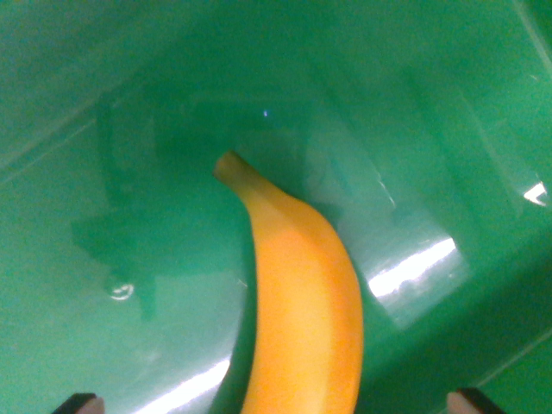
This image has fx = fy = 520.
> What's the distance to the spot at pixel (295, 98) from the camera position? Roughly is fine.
roughly 7 in
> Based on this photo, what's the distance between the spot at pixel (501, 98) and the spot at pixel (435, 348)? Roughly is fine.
roughly 4 in
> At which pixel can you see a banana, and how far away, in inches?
(302, 302), 6 in
